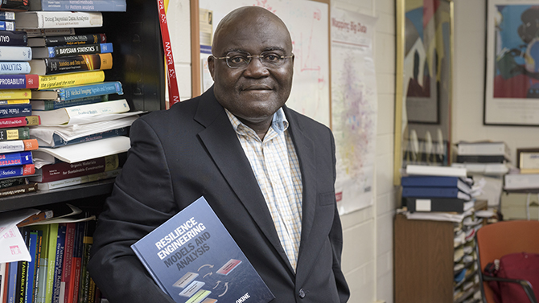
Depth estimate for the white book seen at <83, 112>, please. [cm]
Roughly 159.5 cm from the viewpoint.

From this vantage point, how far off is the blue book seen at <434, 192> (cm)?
Close to 331.7 cm.

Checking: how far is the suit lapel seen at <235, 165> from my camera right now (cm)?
It's about 174.0 cm away.

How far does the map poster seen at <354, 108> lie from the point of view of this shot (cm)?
The map poster seen at <354, 108> sits about 310.8 cm away.

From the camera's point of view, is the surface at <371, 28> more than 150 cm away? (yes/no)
yes

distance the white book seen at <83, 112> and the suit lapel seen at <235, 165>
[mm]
About 355 mm, straight-line.

